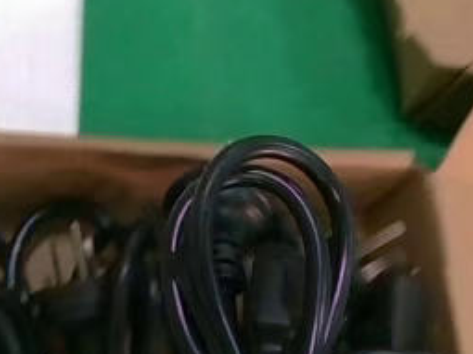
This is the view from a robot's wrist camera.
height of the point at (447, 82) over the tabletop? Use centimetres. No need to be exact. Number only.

4

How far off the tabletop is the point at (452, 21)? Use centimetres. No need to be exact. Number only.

0

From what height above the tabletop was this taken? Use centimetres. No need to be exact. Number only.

29

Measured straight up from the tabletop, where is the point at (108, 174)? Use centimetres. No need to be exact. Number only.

4

